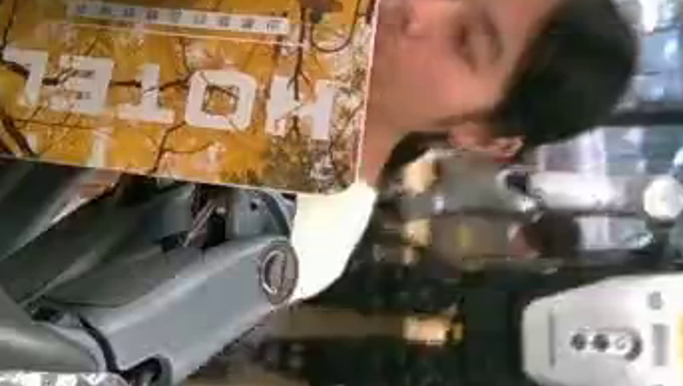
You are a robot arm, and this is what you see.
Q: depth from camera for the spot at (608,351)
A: about 1634 mm
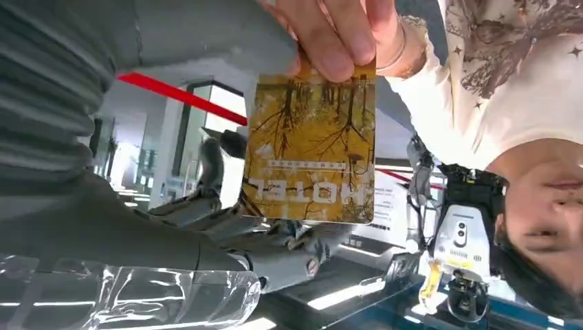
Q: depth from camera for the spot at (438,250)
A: about 1446 mm
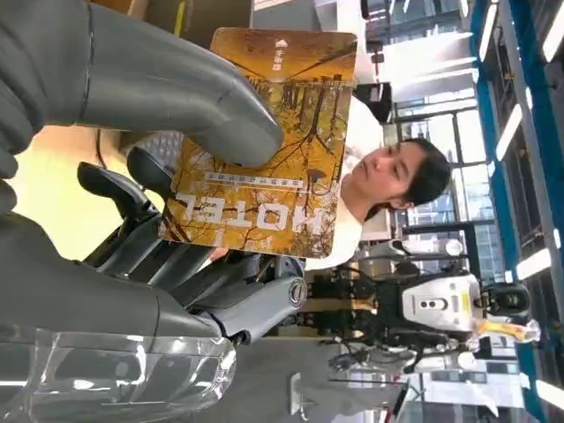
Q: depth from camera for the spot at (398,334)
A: about 1869 mm
